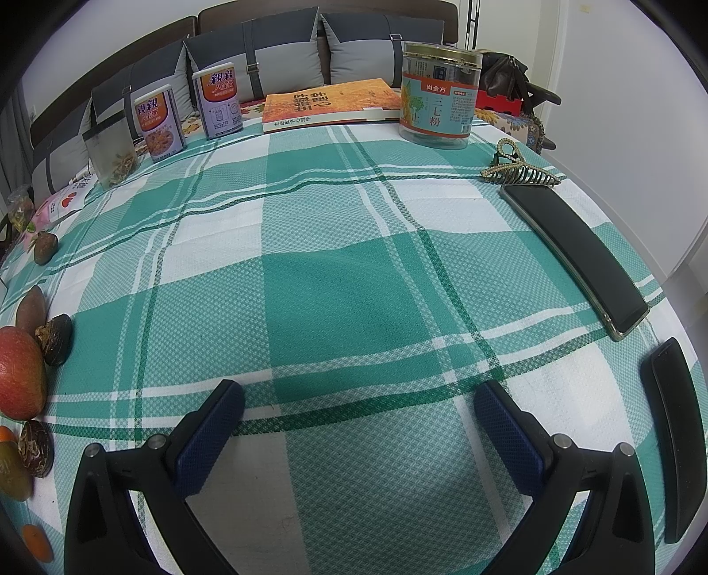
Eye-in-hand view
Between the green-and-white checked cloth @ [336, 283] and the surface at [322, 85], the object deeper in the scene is the surface at [322, 85].
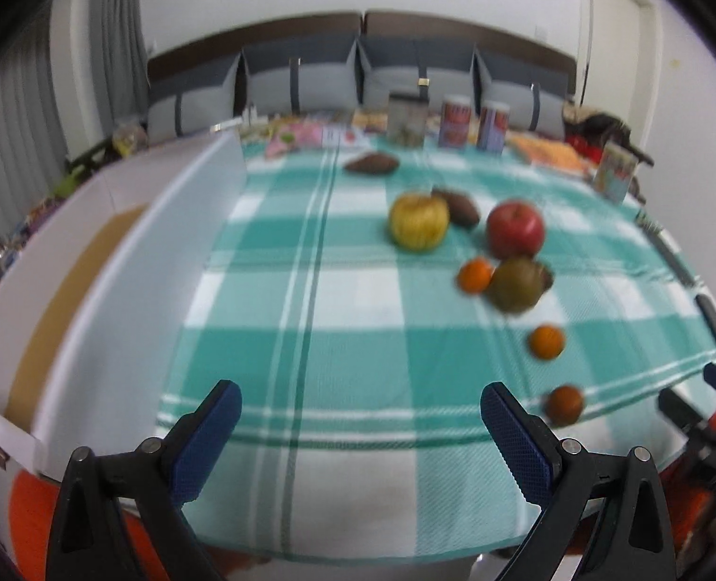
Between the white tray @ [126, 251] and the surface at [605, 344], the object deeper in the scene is the surface at [605, 344].
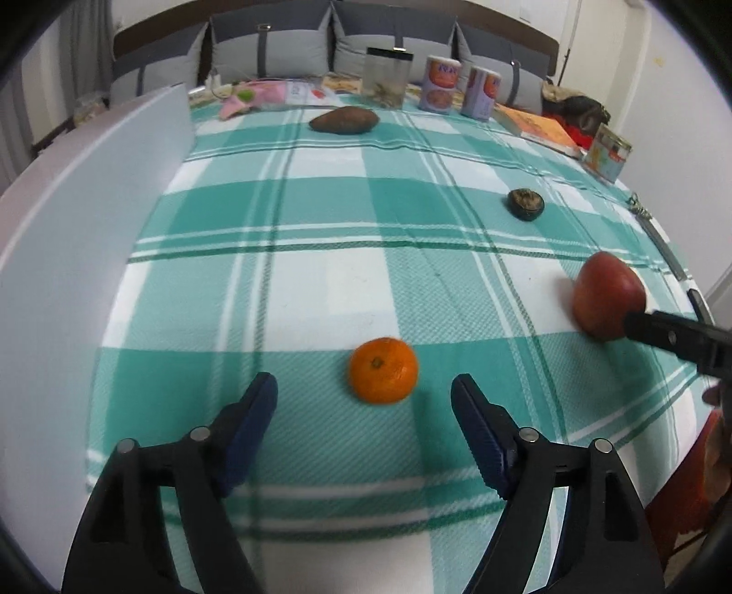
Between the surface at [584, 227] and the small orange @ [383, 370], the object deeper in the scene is the surface at [584, 227].
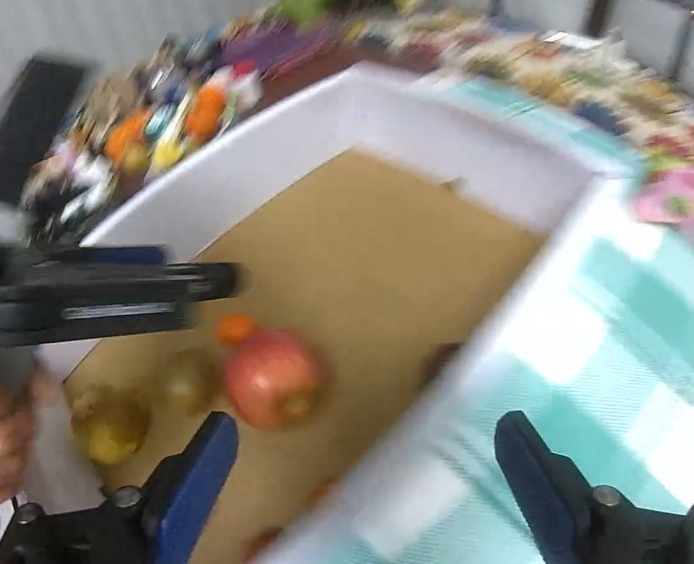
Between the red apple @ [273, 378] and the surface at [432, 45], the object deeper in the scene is the surface at [432, 45].
